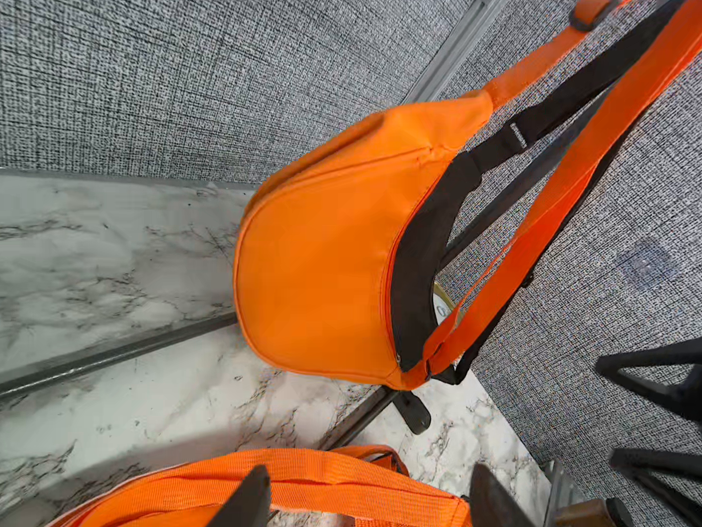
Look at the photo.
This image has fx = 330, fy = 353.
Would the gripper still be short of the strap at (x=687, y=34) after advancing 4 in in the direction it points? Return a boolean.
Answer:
true
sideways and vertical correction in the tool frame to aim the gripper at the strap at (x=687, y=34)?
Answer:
18.7 cm right, 12.5 cm up
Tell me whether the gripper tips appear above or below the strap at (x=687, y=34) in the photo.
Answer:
below
